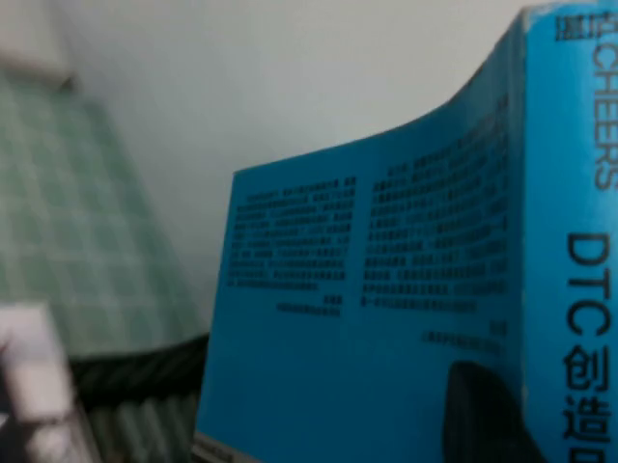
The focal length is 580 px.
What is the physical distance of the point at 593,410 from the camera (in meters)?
0.100

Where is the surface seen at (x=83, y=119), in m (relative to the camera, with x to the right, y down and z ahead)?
(-0.223, -0.122, 0.603)

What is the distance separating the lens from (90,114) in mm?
615

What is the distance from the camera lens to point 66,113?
589mm

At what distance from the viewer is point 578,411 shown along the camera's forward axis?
0.100m

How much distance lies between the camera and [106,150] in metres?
0.606

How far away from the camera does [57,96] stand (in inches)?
23.34

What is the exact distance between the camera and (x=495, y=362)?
117 mm

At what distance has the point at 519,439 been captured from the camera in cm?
8.2

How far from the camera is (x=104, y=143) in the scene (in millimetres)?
609
